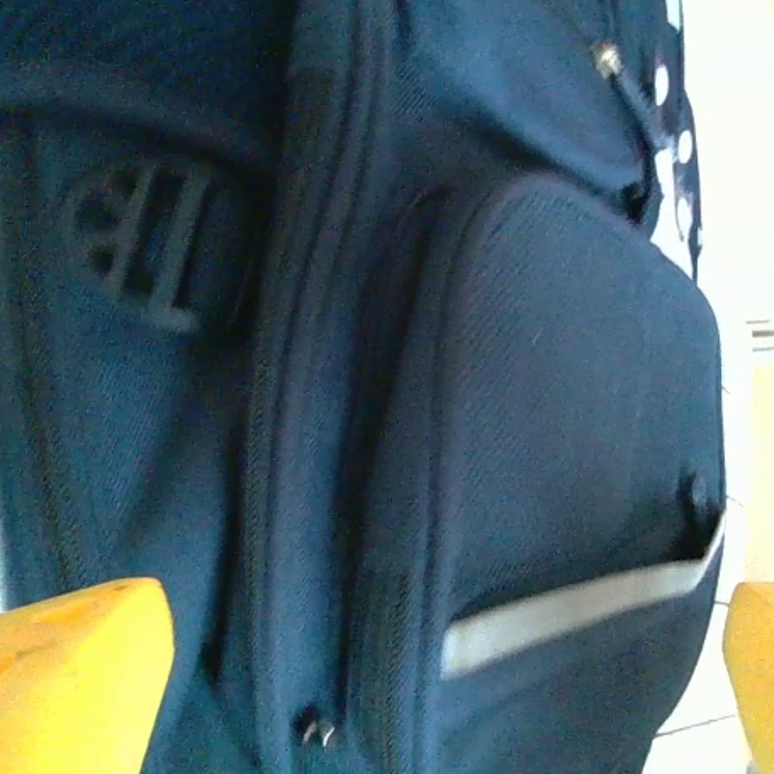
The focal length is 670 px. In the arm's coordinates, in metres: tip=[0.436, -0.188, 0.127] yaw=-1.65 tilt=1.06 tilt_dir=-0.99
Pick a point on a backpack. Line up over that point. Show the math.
Backpack: pixel (355, 336)
Where the gripper would land: (247, 578)
Error right in the image ≈ 0.017 m
Error up in the image ≈ 0.044 m
Image right, in the arm's axes = (cos(yaw), sin(yaw)) = (cos(-1.65), sin(-1.65)) = (-0.079, -0.997)
Image up, in the arm's axes = (-sin(yaw), cos(yaw)) = (0.997, -0.079)
Move = error right × image right + error up × image up = 0.017 × (-0.079, -0.997) + 0.044 × (0.997, -0.079) = (0.043, -0.020) m
New position = tip + move = (0.436, -0.188) + (0.043, -0.020) = (0.479, -0.208) m
Length of the move = √(0.043² + (-0.020)²) = 0.047 m
Already lined up (within 0.02 m)? 0.047 ≥ 0.02, so no
